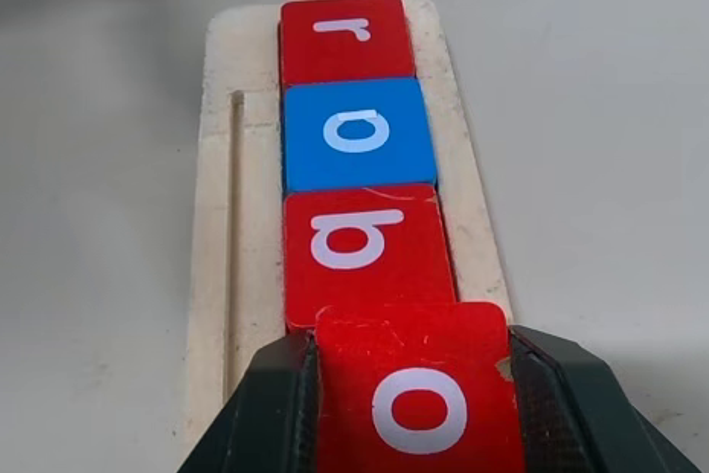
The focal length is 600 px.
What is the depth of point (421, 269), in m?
0.112
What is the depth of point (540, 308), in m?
0.118
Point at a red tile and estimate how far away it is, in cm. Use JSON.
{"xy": [345, 38], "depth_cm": 14.5}
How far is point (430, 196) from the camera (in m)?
0.121
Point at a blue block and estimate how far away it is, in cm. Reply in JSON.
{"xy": [354, 133], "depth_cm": 12.9}
